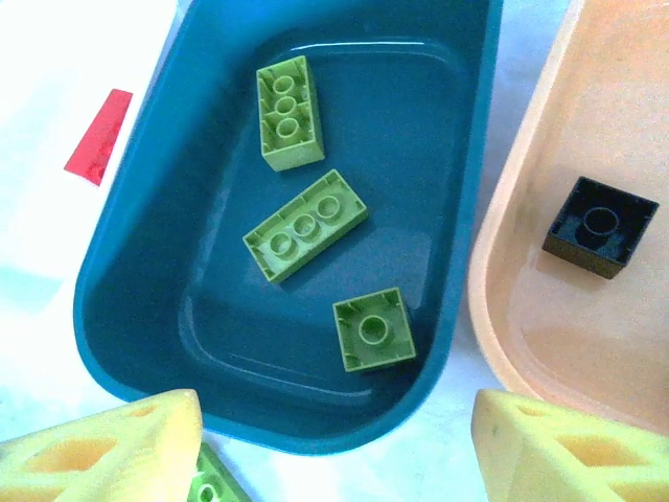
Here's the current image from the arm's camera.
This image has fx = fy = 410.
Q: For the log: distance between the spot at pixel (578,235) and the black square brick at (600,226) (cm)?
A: 0.9 centimeters.
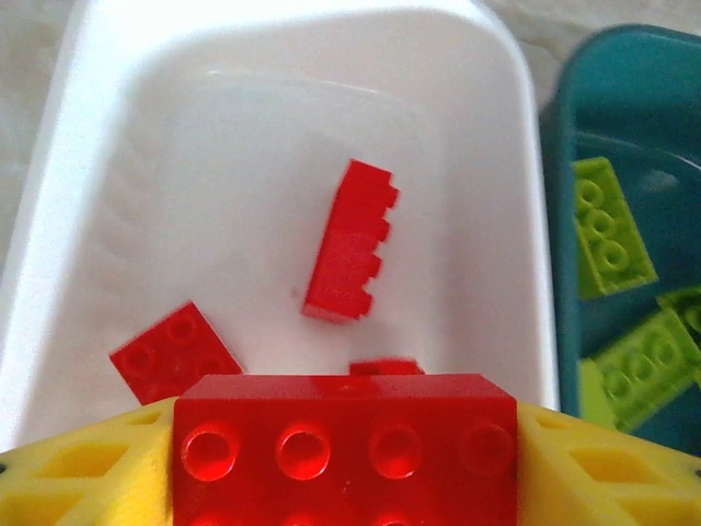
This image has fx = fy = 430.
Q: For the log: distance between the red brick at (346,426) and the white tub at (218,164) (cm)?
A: 15.5 centimeters.
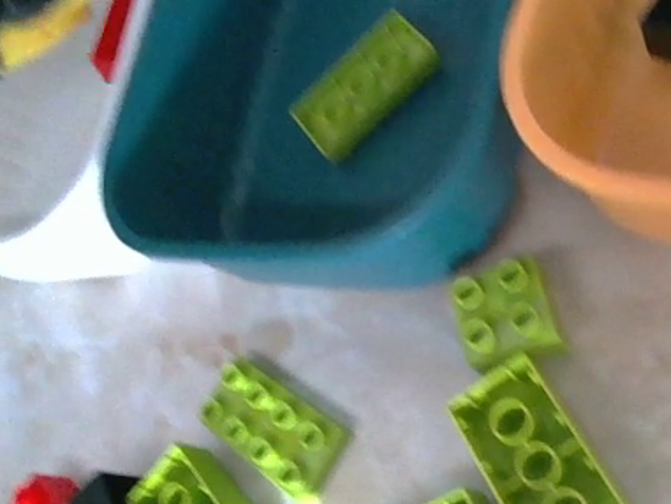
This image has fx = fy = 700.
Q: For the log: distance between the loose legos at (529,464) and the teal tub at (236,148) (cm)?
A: 20.6 centimeters.
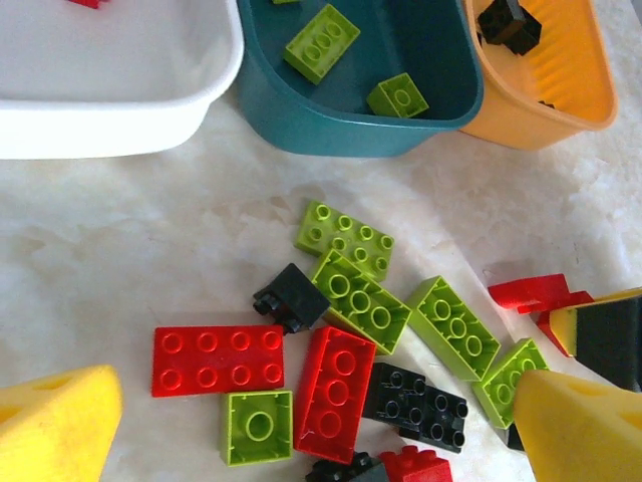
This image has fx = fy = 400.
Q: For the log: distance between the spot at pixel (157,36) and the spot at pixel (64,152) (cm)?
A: 10.4 centimeters.
